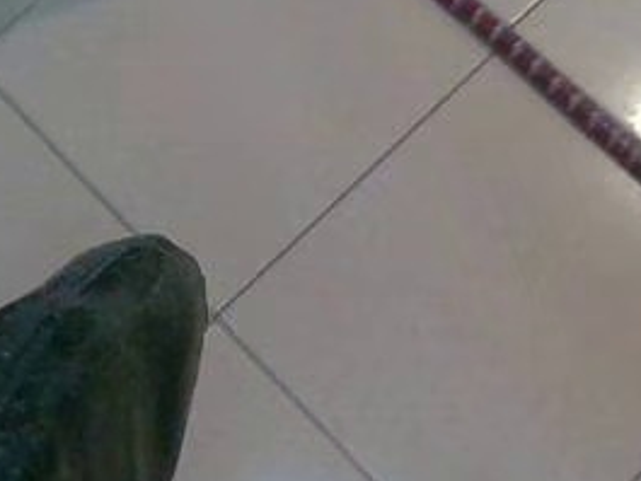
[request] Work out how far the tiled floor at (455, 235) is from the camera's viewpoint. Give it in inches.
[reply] approx. 28.3 in
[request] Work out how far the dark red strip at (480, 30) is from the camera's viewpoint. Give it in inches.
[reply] approx. 30.1 in
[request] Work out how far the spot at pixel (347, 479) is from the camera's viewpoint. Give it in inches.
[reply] approx. 26.8 in
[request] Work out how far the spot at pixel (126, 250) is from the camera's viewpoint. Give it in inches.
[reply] approx. 3.7 in
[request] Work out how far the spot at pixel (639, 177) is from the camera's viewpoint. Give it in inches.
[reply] approx. 28.1 in
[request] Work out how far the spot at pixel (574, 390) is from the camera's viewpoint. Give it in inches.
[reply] approx. 26.6 in
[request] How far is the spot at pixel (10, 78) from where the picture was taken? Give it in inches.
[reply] approx. 32.3 in
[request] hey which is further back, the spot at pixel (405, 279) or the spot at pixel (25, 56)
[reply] the spot at pixel (25, 56)
